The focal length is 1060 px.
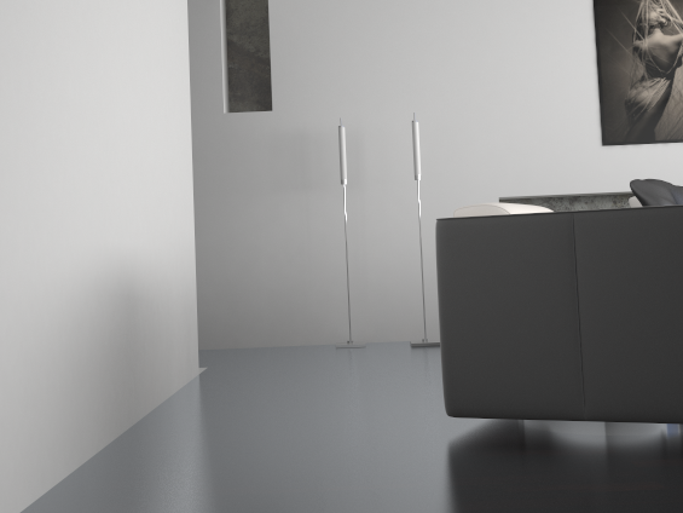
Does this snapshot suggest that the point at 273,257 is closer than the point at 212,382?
No

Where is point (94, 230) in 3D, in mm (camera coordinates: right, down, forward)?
(-761, -82, 3291)

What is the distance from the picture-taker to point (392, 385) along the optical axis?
4.56 meters

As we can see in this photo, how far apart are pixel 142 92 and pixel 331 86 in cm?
275

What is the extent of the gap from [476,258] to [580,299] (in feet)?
1.10

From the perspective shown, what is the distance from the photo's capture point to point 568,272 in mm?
3144

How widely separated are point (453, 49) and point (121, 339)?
3762mm

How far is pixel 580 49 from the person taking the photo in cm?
669

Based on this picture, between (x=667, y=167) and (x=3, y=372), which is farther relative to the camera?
(x=667, y=167)

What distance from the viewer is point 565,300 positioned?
3.15 m

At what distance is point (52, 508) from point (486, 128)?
4.66 meters

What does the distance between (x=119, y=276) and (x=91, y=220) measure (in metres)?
0.40

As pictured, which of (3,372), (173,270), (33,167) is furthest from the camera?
(173,270)

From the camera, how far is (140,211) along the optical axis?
4.00m

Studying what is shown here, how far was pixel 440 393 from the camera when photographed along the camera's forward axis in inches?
167

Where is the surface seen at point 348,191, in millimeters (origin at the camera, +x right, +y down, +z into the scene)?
(46, -411, 6714)

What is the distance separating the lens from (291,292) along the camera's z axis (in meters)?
6.72

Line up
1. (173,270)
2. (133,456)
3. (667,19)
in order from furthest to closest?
(667,19)
(173,270)
(133,456)

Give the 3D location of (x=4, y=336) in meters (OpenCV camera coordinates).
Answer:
(-0.76, 0.18, 2.43)

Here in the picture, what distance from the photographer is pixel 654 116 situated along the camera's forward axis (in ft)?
21.9

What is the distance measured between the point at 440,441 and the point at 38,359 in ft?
3.96

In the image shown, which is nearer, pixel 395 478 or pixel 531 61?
pixel 395 478

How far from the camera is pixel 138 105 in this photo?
4.01m
